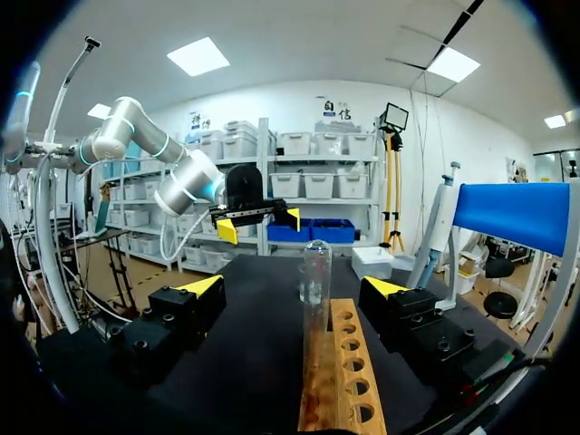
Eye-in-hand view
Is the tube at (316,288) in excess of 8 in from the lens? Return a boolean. false
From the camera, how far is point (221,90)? The depth is 236.6 cm.
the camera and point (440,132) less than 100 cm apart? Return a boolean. false
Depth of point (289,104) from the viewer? Approximately 229.1 cm.
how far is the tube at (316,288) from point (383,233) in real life Around 185.9 cm.
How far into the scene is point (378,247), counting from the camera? It's roughly 58.9 cm from the lens.
